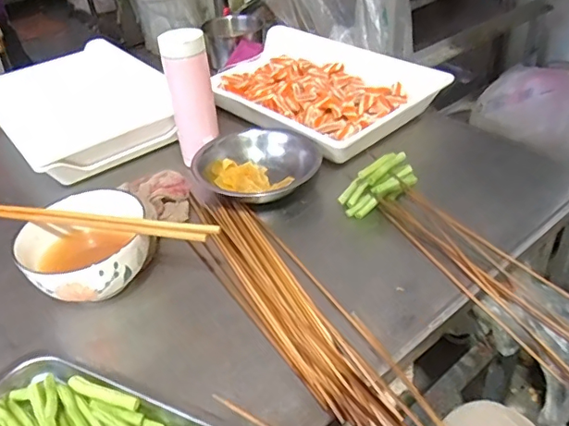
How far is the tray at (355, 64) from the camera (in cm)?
85.5
